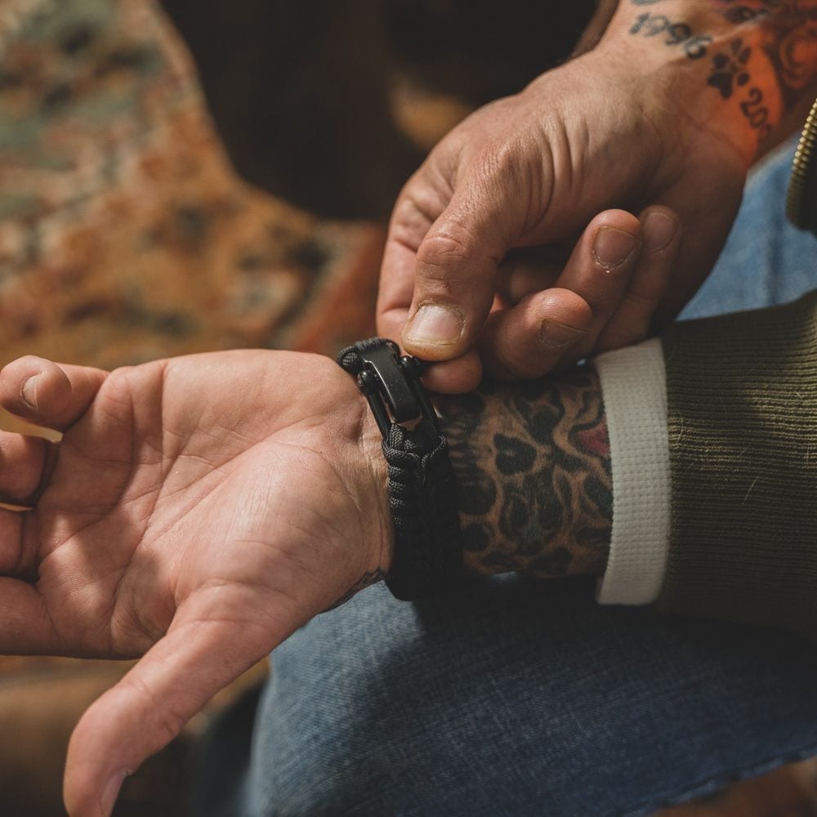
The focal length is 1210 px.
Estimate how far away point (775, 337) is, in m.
0.386
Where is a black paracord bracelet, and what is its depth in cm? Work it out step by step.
Position in the image: (411, 470)
Endpoints: (379, 337), (438, 592)
Size in the image = sqrt((438 - 379)^2 + (592 - 337)^2) = 262 px
Actual size: about 8.1 cm
Distance = focal length * actual size / size in the image = 1210 * 8.1 / 262 = 37.4 cm
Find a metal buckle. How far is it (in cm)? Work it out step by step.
Position in the image: (394, 386)
Endpoints: (372, 347), (438, 430)
Size in the image = sqrt((438 - 372)^2 + (430 - 347)^2) = 106 px
Actual size: about 3.3 cm
Distance = focal length * actual size / size in the image = 1210 * 3.3 / 106 = 37.7 cm
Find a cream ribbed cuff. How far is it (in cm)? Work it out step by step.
Position in the image: (637, 473)
Endpoints: (637, 345), (637, 603)
Size in the image = 603 - 345 = 258 px
Actual size: about 8.0 cm
Distance = focal length * actual size / size in the image = 1210 * 8.0 / 258 = 37.5 cm
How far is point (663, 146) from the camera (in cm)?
41.6
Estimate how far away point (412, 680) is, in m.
0.391
